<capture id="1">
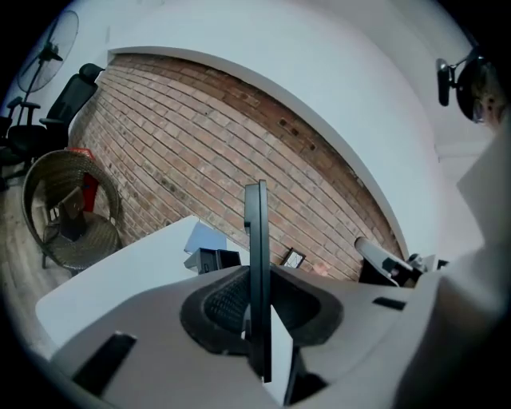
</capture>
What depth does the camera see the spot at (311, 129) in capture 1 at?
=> 529 millimetres
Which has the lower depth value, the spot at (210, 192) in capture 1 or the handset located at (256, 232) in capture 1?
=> the handset located at (256, 232) in capture 1
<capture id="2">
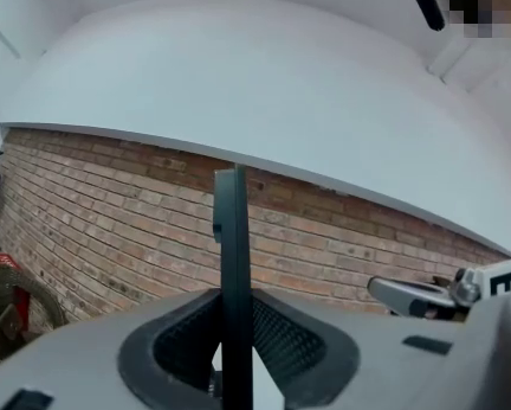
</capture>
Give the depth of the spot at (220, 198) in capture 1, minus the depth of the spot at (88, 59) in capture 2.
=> -154 millimetres
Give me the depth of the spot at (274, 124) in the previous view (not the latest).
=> 519 millimetres
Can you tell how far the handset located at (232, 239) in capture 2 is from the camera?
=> 110 millimetres
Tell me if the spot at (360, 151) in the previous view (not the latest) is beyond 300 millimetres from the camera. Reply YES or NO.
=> YES
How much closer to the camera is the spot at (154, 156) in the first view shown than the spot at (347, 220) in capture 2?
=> 253 millimetres
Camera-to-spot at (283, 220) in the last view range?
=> 727 millimetres
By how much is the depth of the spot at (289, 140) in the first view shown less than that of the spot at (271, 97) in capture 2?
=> 165 millimetres
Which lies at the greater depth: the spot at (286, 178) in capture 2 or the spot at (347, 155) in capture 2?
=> the spot at (286, 178) in capture 2
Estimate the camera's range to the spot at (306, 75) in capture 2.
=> 753 millimetres
